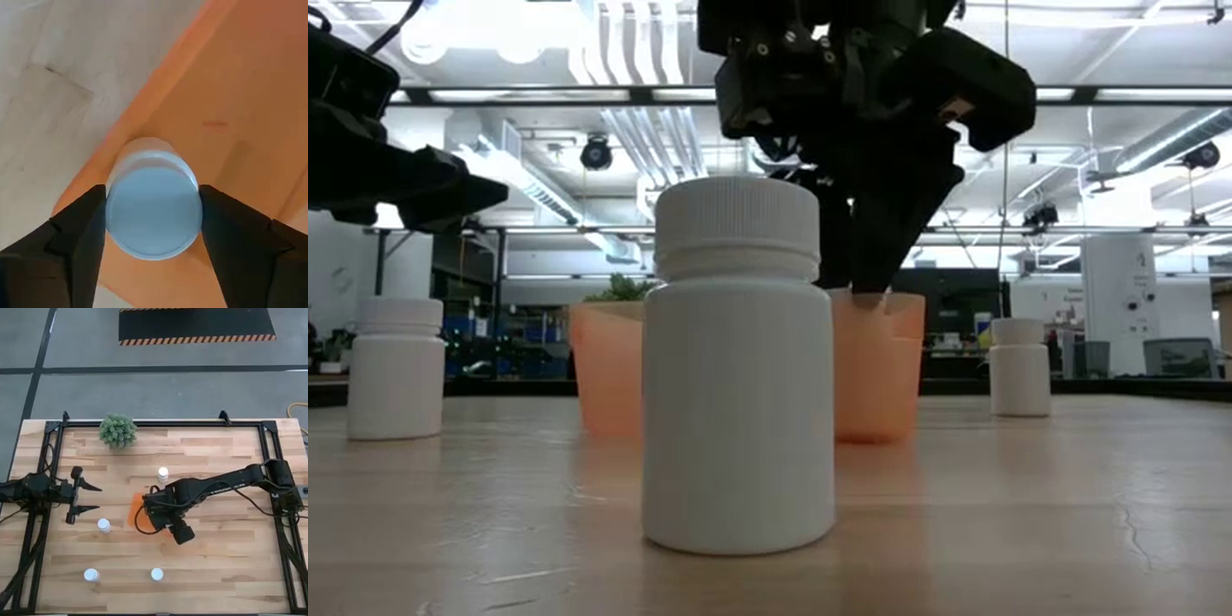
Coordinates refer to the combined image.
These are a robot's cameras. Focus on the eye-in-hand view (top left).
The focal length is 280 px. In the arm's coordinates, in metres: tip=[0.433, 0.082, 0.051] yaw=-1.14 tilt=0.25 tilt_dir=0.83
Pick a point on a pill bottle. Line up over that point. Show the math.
Pill bottle: pixel (153, 210)
Where the gripper would land: (158, 201)
Offset right in the picture: about -0.002 m
Offset up in the picture: about -0.001 m
Picture right, in the arm's axes = (cos(yaw), sin(yaw)) = (cos(-1.14), sin(-1.14)) = (0.418, -0.909)
Picture up, in the arm's axes = (-sin(yaw), cos(yaw)) = (0.909, 0.418)
Move = offset right * picture right + offset up * picture up = -0.002 * (0.418, -0.909) + (-0.001) * (0.909, 0.418) = (-0.002, 0.001) m
New position = tip + move = (0.433, 0.082) + (-0.002, 0.001) = (0.431, 0.083) m
Distance to move = sqrt((-0.002)^2 + 0.001^2) = 0.002 m
Lined up to begin with (within 0.02 m)? 0.002 < 0.02, so yes
